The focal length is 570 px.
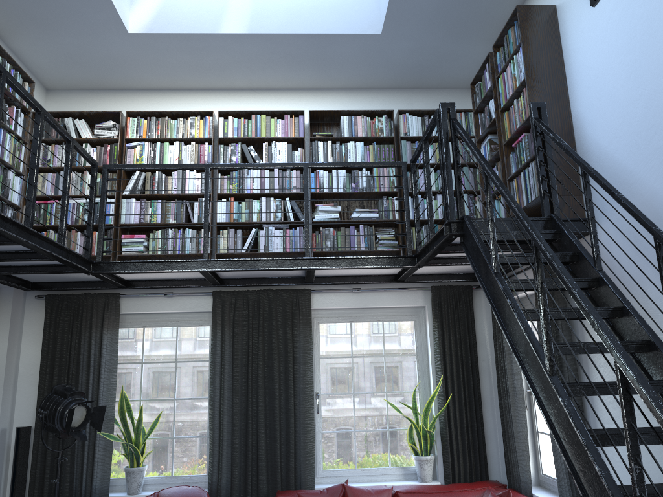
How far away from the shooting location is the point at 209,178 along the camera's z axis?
4.84 meters

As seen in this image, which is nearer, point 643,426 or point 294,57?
point 643,426

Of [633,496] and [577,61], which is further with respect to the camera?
[577,61]

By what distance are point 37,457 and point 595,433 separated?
15.4 feet

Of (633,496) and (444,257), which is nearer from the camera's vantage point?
(633,496)

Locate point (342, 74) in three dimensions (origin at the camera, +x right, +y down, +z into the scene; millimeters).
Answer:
(115, -1537, 5819)

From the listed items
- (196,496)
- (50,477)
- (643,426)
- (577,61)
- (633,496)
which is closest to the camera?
(633,496)

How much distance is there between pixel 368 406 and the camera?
5.49 meters

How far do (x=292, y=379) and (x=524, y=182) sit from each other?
2.69m

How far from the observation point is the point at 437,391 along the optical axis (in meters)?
5.10

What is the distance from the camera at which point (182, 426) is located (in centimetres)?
536

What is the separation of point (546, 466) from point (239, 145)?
398 centimetres

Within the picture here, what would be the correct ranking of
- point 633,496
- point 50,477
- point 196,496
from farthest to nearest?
1. point 50,477
2. point 196,496
3. point 633,496

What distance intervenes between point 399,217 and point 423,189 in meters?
0.38

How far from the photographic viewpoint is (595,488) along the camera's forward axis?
6.72ft

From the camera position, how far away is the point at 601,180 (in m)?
3.02

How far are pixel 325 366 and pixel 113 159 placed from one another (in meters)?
2.86

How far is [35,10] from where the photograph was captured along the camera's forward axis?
15.3ft

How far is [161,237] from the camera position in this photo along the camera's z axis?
5.38 meters

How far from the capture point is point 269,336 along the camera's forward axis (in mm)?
5365

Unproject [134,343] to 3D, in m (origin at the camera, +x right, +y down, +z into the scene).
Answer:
(-1.90, 1.13, 5.52)

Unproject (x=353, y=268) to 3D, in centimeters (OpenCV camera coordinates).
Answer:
(18, 35, 472)

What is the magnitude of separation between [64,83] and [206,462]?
13.1ft
